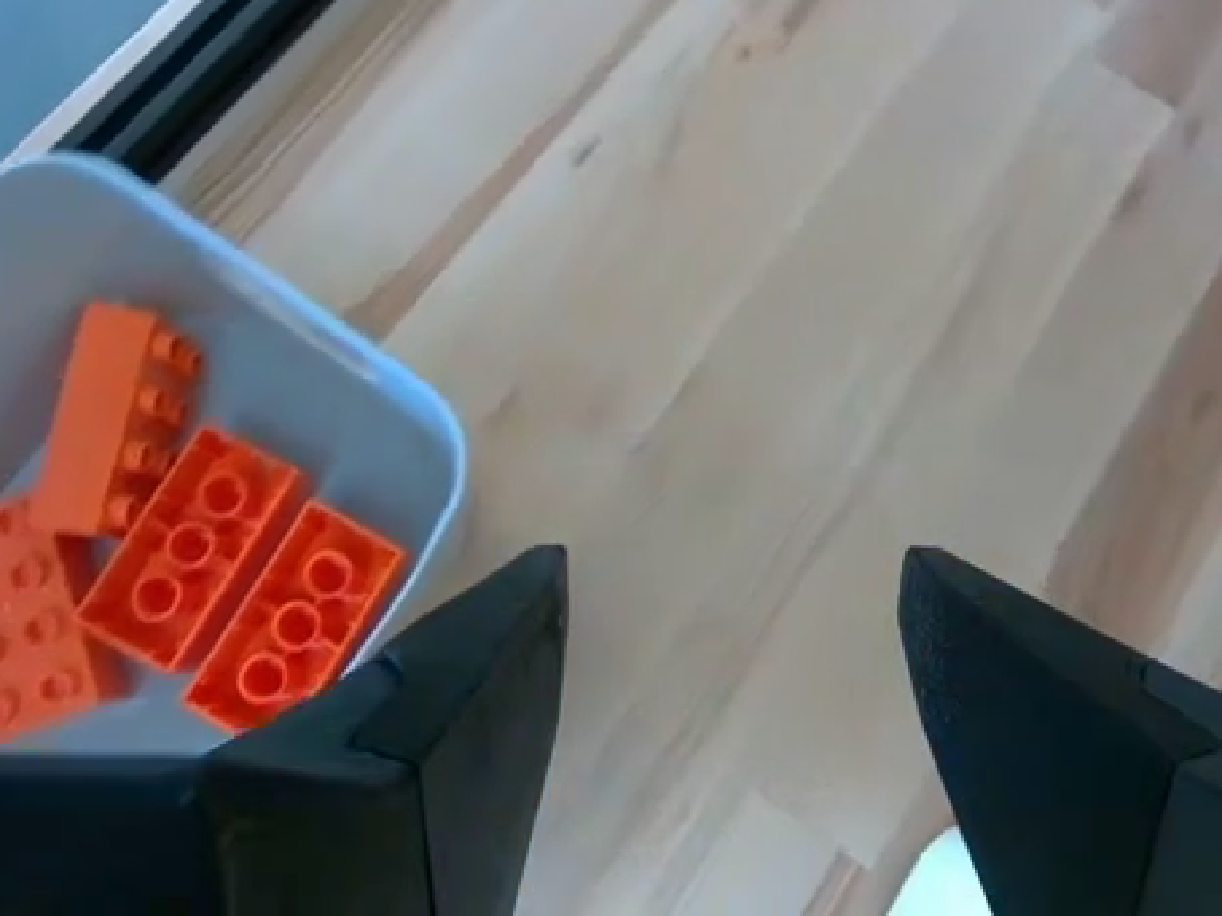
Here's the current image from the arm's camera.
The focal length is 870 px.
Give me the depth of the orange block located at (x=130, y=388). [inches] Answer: 9.7 in
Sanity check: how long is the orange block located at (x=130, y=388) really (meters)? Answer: 0.065 m
